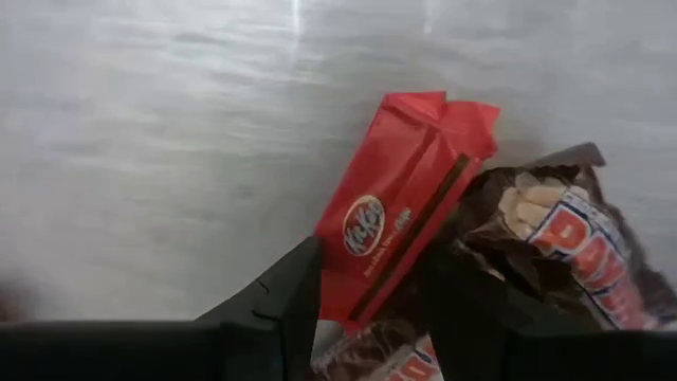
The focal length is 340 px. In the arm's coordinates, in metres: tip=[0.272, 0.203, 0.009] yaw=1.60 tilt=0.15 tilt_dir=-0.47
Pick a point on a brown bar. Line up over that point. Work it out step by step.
Brown bar: at (572, 254)
Where the gripper would land: (371, 249)
Gap right in the image ≈ 0.050 m
Gap up in the image ≈ 0.014 m
Image right, in the arm's axes = (cos(yaw), sin(yaw)) = (cos(1.60), sin(1.60)) = (-0.029, 1.000)
Image up, in the arm's axes = (-sin(yaw), cos(yaw)) = (-1.000, -0.029)
Move = gap right · image right + gap up · image up = 0.050 · (-0.029, 1.000) + 0.014 · (-1.000, -0.029) = (-0.015, 0.050) m
New position = tip + move = (0.272, 0.203) + (-0.015, 0.050) = (0.257, 0.253) m
Distance to move = √((-0.015)² + 0.050²) = 0.052 m
Lined up already (within 0.02 m)? 0.052 ≥ 0.02, so no
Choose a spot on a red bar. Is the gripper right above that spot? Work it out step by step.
Red bar: at (397, 229)
Where the gripper would land: (371, 249)
Gap right in the image ≈ 0.006 m
Gap up in the image ≈ 0.013 m
Image right, in the arm's axes = (cos(yaw), sin(yaw)) = (cos(1.60), sin(1.60)) = (-0.029, 1.000)
Image up, in the arm's axes = (-sin(yaw), cos(yaw)) = (-1.000, -0.029)
Move = gap right · image right + gap up · image up = 0.006 · (-0.029, 1.000) + 0.013 · (-1.000, -0.029) = (-0.013, 0.006) m
New position = tip + move = (0.272, 0.203) + (-0.013, 0.006) = (0.259, 0.209) m
Distance to move = √((-0.013)² + 0.006²) = 0.014 m
Lined up (within 0.02 m)? 0.014 < 0.02, so yes
